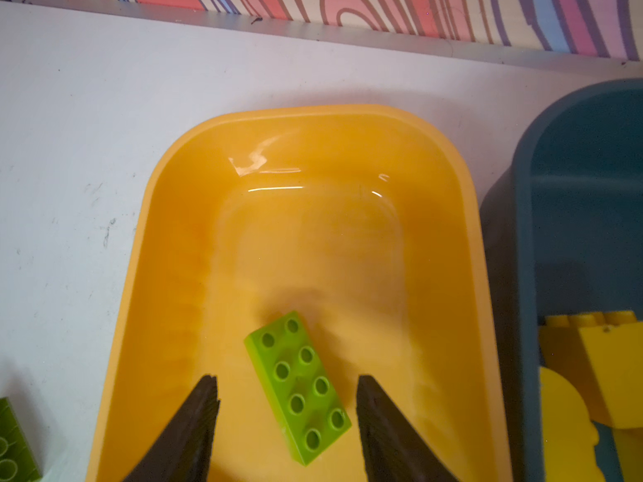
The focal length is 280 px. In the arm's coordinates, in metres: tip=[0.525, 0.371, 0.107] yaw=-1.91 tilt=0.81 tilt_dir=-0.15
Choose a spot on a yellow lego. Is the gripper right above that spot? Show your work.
Yellow lego: pixel (609, 351)
Going straight down, the gripper lands at: (301, 369)
Offset right in the picture ≈ 0.140 m
Offset up in the picture ≈ 0.010 m
Picture right, in the arm's axes = (cos(yaw), sin(yaw)) = (cos(-1.91), sin(-1.91)) = (-0.333, -0.943)
Picture up, in the arm's axes = (-sin(yaw), cos(yaw)) = (0.943, -0.333)
Move = offset right · picture right + offset up · picture up = 0.140 · (-0.333, -0.943) + 0.010 · (0.943, -0.333) = (-0.037, -0.135) m
Target = tip + move = (0.525, 0.371) + (-0.037, -0.135) = (0.488, 0.236) m
Length of the move = √((-0.037)² + (-0.135)²) = 0.140 m
Lined up (within 0.02 m)? 0.140 ≥ 0.02, so no
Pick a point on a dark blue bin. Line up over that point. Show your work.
Dark blue bin: pixel (589, 208)
Going straight down, the gripper lands at: (301, 369)
Offset right in the picture ≈ 0.174 m
Offset up in the picture ≈ 0.083 m
Picture right, in the arm's axes = (cos(yaw), sin(yaw)) = (cos(-1.91), sin(-1.91)) = (-0.333, -0.943)
Picture up, in the arm's axes = (-sin(yaw), cos(yaw)) = (0.943, -0.333)
Move = offset right · picture right + offset up · picture up = 0.174 · (-0.333, -0.943) + 0.083 · (0.943, -0.333) = (0.020, -0.192) m
Target = tip + move = (0.525, 0.371) + (0.020, -0.192) = (0.545, 0.179) m
Length of the move = √(0.020² + (-0.192)²) = 0.193 m
Lined up already (within 0.02 m)? 0.193 ≥ 0.02, so no
